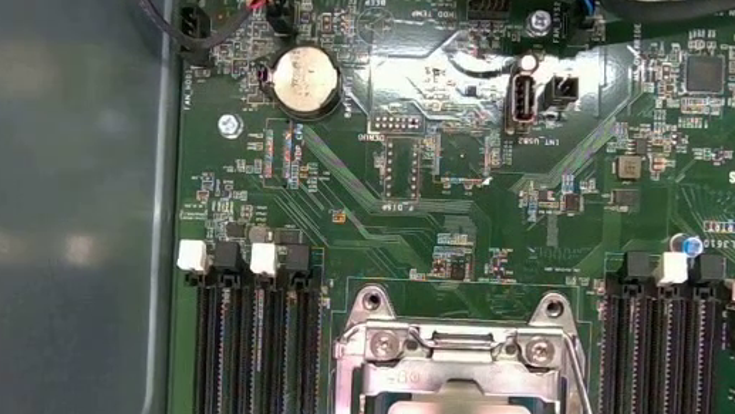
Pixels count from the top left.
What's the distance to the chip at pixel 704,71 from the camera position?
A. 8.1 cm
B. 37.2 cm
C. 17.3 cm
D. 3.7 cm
C
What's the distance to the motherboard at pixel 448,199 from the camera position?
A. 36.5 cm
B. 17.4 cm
B
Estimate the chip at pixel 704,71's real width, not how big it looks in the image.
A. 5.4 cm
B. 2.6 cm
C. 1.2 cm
C
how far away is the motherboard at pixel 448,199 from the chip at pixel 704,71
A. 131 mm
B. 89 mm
B
